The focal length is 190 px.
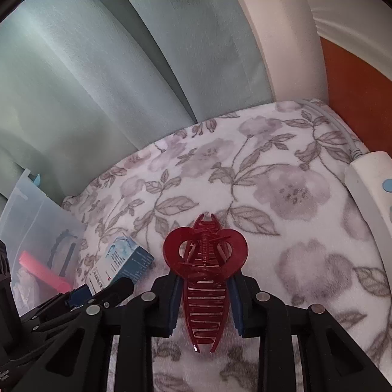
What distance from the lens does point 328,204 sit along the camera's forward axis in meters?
0.131

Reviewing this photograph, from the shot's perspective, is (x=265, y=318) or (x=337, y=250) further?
(x=337, y=250)

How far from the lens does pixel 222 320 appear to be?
10.8 cm

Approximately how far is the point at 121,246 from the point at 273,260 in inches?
5.78

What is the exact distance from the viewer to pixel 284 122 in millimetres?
214

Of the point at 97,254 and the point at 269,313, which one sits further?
the point at 97,254

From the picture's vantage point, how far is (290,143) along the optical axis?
0.189 m

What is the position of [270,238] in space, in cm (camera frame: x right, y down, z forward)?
(6.2, 3.5, 14.3)

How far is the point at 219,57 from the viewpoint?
0.636 ft

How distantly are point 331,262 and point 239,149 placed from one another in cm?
16.4

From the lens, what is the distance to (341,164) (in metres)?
0.143

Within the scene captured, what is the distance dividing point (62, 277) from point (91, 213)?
14.2 cm

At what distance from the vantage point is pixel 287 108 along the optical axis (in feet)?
0.744

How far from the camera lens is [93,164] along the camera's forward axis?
1.128 ft

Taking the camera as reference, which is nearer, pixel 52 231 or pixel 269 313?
pixel 269 313

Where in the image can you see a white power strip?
(374, 217)

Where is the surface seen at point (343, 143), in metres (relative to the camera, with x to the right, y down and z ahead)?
(0.162, -0.064, 0.153)

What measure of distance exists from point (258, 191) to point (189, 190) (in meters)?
0.084
